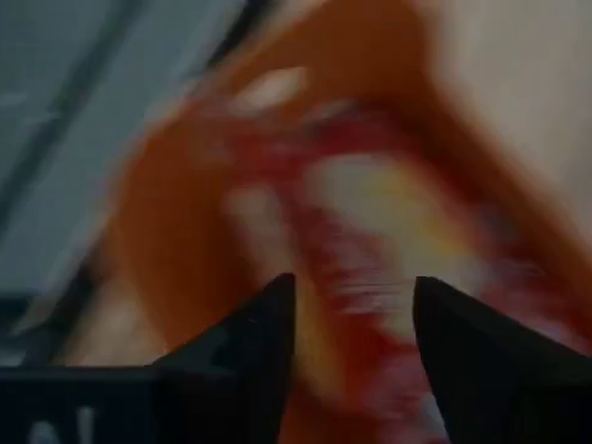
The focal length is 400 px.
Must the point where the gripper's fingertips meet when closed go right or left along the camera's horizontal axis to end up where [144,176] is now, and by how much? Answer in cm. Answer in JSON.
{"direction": "left", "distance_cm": 8.8}

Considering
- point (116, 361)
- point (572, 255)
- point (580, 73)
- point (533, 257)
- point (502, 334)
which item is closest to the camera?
point (502, 334)

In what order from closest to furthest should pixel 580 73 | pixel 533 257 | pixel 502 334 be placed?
1. pixel 502 334
2. pixel 533 257
3. pixel 580 73

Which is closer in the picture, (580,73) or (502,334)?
(502,334)

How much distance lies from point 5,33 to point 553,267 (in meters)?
1.657

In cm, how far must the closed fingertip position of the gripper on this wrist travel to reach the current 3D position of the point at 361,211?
9.4

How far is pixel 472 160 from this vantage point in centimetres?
20.9

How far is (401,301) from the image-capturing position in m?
0.186

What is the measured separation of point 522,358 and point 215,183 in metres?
0.190

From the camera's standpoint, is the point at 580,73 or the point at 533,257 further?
the point at 580,73

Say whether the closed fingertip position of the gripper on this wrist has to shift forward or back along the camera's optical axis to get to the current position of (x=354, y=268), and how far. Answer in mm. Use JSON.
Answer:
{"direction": "forward", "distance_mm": 83}

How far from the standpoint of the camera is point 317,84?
218 millimetres

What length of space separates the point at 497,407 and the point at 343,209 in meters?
0.142

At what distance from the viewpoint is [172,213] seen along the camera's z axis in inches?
8.22

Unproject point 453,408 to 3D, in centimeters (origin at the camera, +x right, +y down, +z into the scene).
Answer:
(3.2, 3.9, 7.9)

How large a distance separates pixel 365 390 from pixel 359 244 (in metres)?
0.070

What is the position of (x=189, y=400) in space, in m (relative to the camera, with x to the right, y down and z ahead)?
(-0.011, 0.018, 0.041)

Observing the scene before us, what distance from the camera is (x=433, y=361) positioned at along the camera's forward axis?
3.48 inches

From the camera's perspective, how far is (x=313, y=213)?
0.662 ft

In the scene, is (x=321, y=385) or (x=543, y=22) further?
(x=543, y=22)

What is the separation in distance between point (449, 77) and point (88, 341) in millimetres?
314

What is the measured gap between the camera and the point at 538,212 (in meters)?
0.189

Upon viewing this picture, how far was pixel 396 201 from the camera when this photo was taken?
0.646 feet

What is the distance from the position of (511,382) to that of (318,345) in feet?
0.456

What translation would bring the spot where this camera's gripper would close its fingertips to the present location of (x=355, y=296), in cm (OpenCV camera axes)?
(1.1, 1.6, 8.1)

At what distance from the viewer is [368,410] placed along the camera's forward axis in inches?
7.53

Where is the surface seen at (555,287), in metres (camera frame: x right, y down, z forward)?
(0.142, 0.036, 0.207)
